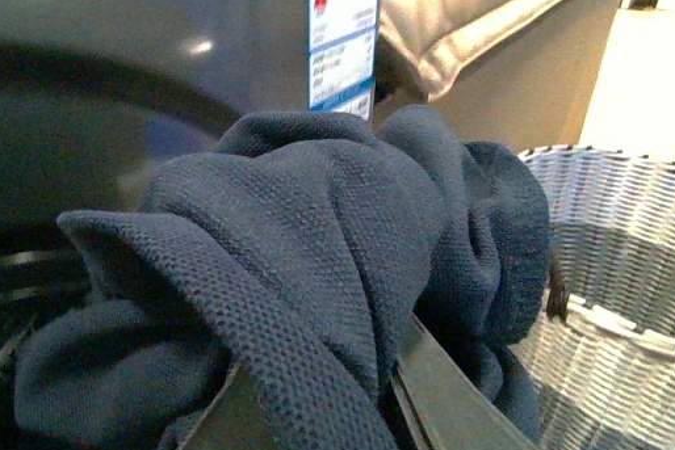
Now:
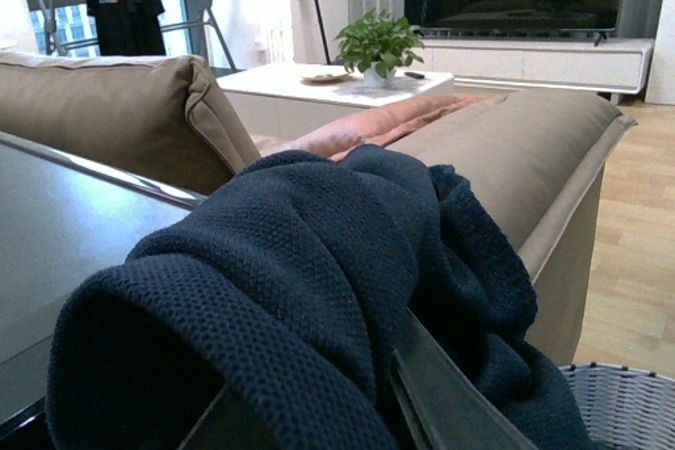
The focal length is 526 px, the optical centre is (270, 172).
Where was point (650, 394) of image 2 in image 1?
[640, 175]
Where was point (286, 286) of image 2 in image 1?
on the gripper
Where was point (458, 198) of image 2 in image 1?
on the gripper
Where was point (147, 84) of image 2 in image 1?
out of view
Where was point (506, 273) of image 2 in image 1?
on the gripper
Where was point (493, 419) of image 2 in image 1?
on the gripper
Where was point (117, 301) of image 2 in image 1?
on the gripper
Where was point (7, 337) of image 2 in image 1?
out of view
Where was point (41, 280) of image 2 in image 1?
out of view
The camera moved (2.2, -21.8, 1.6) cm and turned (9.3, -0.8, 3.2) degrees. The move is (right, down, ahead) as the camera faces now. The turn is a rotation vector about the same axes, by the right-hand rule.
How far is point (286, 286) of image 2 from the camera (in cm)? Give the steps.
Match in image 1: it moves with the camera, so can't triangulate
Estimated depth ≈ 6.5 cm
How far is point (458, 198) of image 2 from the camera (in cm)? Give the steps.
Match in image 1: it moves with the camera, so can't triangulate
Estimated depth ≈ 10.8 cm
